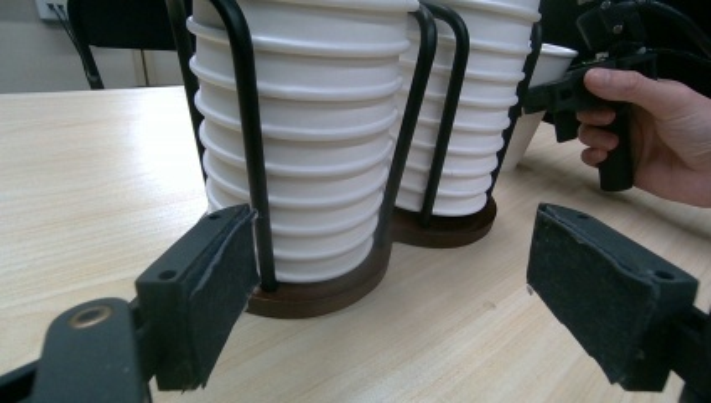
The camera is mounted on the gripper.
the point at column 602, row 308 camera depth - 73 mm
range to the point at column 458, row 210 - 219 mm
camera-to-point at column 611, row 163 distance - 289 mm
measured depth of the point at column 586, row 153 - 299 mm
range to the point at column 384, row 175 - 171 mm
